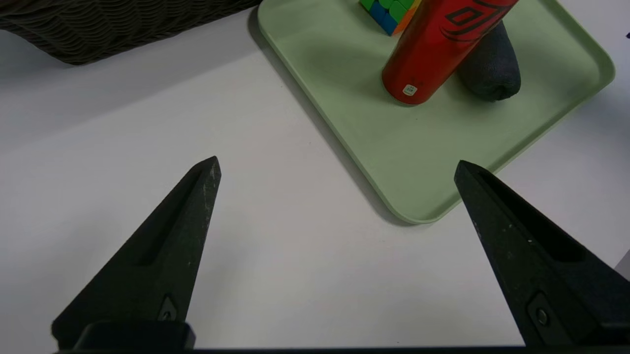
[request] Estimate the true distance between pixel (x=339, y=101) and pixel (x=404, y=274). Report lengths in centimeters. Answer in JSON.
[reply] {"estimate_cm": 16.5}
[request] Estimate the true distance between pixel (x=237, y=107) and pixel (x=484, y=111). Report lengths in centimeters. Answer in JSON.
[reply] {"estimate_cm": 25.4}
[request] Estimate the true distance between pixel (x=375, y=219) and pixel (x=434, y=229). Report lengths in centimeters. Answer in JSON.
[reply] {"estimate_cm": 5.5}
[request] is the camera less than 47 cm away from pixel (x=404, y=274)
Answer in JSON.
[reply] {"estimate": true}
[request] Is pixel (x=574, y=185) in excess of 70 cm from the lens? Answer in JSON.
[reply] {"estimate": false}
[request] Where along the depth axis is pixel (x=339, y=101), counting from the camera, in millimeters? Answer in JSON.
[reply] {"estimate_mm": 302}
